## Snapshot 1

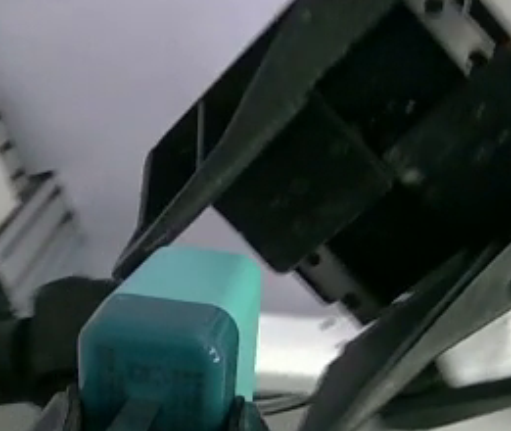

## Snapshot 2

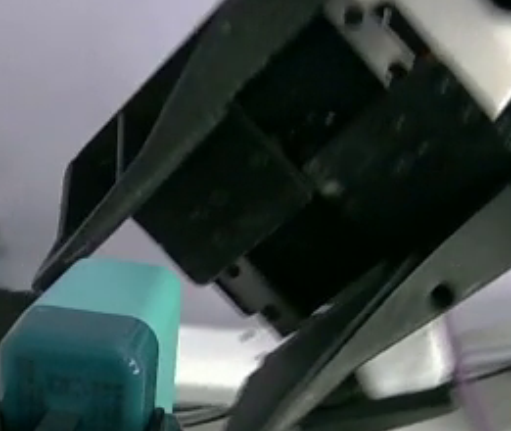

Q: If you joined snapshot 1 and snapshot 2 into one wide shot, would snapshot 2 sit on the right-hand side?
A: Yes.
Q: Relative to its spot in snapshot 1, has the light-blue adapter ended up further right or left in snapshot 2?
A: Left.
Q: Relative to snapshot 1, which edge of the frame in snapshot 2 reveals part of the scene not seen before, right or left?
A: Right.
